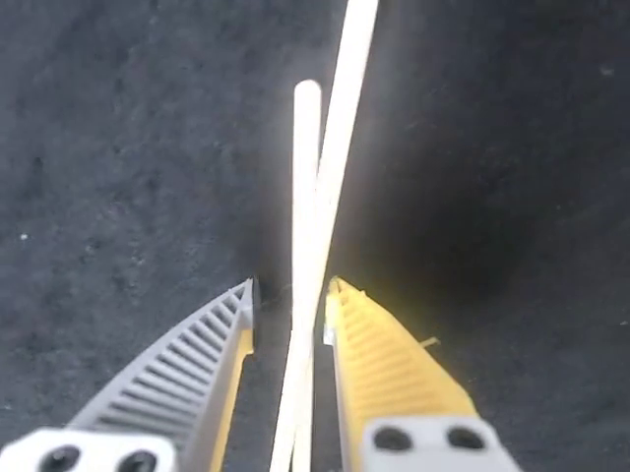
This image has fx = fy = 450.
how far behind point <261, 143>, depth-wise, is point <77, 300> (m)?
0.02 m.

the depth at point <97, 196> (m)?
0.11 m.

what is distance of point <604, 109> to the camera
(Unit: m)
0.10 m.

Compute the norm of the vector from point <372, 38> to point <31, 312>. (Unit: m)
0.12 m.

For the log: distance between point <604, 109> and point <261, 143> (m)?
0.08 m.

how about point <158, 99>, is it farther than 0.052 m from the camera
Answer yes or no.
Yes.

